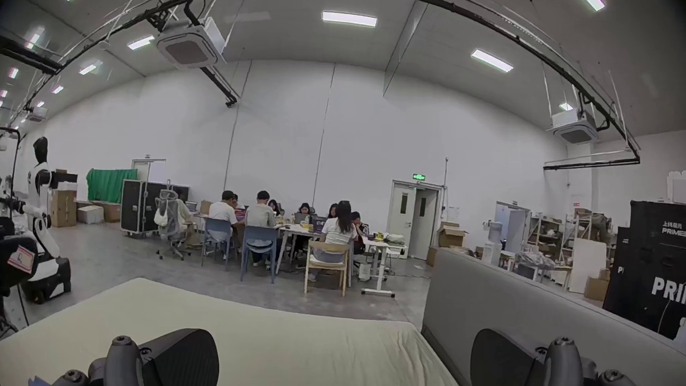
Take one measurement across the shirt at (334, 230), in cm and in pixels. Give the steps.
Real span ≈ 41.9 cm
Edge pixels: (323, 226), (353, 238)
Span in the image = √((353 − 323)² + (238 − 226)²) = 32 px
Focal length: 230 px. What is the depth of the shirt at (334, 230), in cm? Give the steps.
Depth = focal length × real span ÷ span in the image = 230 × 41.9 ÷ 32 = 301.2 cm
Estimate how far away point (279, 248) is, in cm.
372.9
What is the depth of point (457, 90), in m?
5.950
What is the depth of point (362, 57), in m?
5.261
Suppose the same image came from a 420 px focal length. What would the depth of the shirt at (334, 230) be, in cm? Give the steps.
Depth = focal length × real span ÷ span in the image = 420 × 41.9 ÷ 32 = 549.9 cm
